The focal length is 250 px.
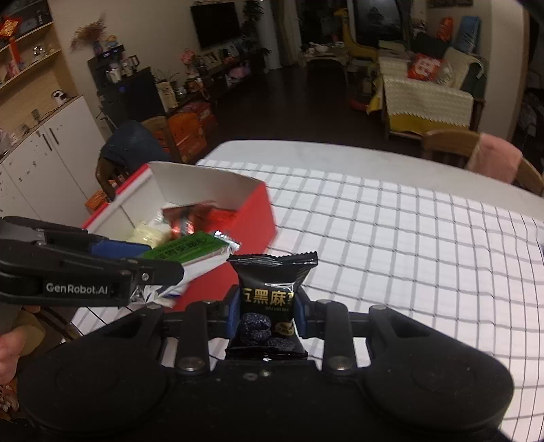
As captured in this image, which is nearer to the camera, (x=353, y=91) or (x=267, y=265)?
(x=267, y=265)

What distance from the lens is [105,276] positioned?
11.4 cm

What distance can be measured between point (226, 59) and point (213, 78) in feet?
2.12

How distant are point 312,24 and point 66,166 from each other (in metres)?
4.39

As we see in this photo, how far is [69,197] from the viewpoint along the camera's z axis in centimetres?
146.1

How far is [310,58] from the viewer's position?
8.524 feet

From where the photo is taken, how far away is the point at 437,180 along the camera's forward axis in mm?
443

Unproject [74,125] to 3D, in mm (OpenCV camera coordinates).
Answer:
(-1407, -774, 1343)

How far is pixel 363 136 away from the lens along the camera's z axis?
1.90m

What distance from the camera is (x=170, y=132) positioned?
102.8 centimetres

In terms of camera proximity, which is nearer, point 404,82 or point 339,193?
point 339,193

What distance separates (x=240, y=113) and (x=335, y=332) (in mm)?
2913

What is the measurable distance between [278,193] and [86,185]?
5.946 feet

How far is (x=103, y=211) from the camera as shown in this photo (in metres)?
0.39

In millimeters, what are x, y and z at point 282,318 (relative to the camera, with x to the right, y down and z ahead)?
(8, 45, 127)

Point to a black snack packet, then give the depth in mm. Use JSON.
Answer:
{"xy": [269, 299], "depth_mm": 129}

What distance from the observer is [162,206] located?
523 mm

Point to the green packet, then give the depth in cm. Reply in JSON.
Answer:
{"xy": [190, 250], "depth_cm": 21.3}

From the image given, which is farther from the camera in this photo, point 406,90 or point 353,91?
point 353,91
